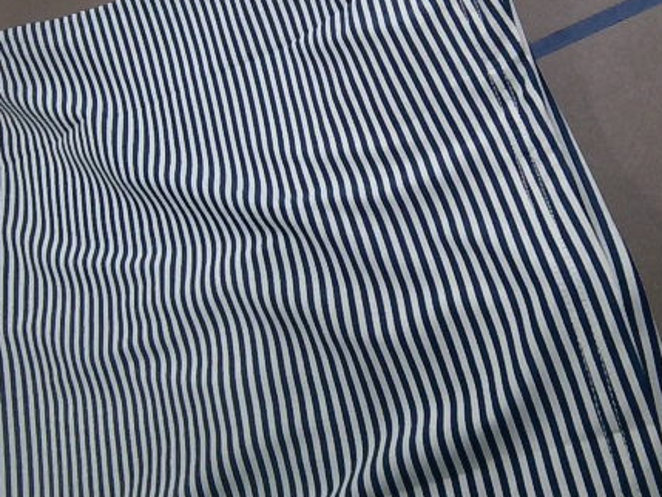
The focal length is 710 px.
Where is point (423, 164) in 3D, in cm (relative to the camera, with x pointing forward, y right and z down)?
(34.0, 4.4, -4.0)

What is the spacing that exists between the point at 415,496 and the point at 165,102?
27.4cm

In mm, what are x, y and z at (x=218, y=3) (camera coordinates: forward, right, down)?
(442, -68, -148)

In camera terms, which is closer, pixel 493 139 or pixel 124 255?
pixel 493 139

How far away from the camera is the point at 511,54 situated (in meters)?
0.34

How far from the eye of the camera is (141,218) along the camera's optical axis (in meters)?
0.41

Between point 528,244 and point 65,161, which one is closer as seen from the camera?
point 528,244

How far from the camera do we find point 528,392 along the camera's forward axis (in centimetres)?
28.0

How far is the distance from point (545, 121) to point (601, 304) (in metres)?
0.09

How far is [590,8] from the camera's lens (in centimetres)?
33.6

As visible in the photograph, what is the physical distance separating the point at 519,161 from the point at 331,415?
14.3 cm

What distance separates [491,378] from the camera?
0.29 metres

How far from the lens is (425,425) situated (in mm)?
298

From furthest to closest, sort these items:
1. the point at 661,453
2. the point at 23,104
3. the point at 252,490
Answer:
the point at 23,104
the point at 252,490
the point at 661,453

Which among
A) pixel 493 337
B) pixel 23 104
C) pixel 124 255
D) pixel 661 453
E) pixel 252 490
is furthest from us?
pixel 23 104

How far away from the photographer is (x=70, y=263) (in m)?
0.42

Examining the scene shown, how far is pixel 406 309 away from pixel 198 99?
0.638ft

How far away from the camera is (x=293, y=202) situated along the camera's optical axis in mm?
362

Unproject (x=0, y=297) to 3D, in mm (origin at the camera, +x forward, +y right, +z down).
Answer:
(437, -194, 29)

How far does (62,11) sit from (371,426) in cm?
37.7

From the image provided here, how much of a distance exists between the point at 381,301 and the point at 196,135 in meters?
0.16

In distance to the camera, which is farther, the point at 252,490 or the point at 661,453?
the point at 252,490

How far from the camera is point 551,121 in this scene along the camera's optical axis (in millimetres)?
319
